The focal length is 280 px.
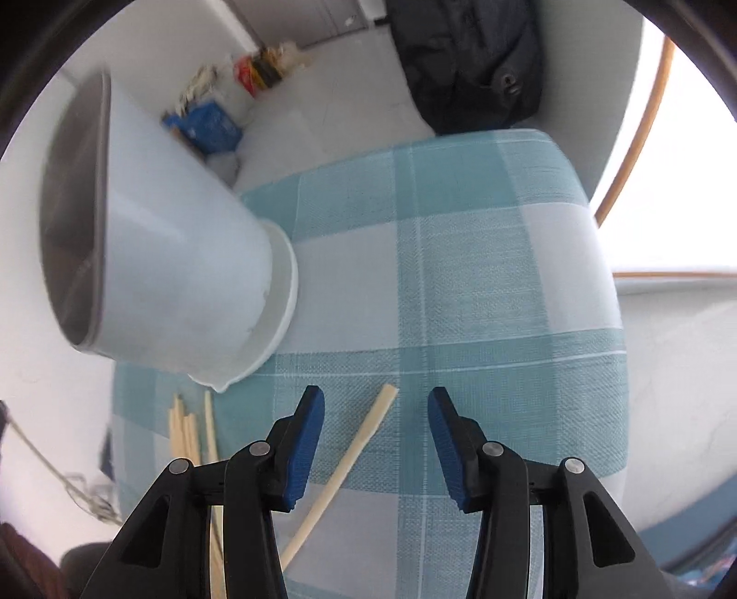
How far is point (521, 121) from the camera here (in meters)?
0.282

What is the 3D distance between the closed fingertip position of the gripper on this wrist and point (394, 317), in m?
0.038

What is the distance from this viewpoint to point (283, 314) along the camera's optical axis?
142mm

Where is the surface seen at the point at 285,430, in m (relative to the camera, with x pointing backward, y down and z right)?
(-0.085, 0.036, -0.030)

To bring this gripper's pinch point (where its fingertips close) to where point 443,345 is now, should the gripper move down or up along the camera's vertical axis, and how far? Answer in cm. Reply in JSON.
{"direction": "up", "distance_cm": 2.5}

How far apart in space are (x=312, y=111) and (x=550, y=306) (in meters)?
1.245

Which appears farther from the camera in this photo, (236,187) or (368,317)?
(236,187)

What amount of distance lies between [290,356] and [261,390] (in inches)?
1.04

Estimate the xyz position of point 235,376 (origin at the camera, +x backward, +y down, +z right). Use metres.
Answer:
(-0.139, 0.031, -0.077)

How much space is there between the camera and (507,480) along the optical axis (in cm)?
6.0

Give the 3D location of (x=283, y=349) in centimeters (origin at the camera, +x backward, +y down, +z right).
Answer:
(-14.7, 1.6, -5.0)

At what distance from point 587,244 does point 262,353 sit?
6.98 inches

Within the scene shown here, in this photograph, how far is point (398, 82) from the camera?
84.5 cm

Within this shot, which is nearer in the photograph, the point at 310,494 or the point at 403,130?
the point at 310,494

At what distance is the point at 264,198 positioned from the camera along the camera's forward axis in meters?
0.190

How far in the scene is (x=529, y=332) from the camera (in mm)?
112

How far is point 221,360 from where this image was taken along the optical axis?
0.133 meters

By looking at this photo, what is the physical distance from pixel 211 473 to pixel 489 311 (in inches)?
4.91

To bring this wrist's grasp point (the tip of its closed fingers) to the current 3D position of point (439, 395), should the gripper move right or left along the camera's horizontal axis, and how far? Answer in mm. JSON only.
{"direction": "right", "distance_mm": 22}

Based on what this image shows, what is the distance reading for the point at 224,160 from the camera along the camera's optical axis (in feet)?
2.891

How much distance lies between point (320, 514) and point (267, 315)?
10.6 centimetres

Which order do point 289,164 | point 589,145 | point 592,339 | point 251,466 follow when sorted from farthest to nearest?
point 289,164 → point 589,145 → point 592,339 → point 251,466

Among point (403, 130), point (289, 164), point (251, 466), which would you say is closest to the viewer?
point (251, 466)

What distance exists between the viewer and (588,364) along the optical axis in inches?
3.85

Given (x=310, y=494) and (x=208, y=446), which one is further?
(x=208, y=446)

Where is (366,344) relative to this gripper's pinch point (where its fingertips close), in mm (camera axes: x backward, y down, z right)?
(-5, -25, -6)

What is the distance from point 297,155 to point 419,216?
92.6cm
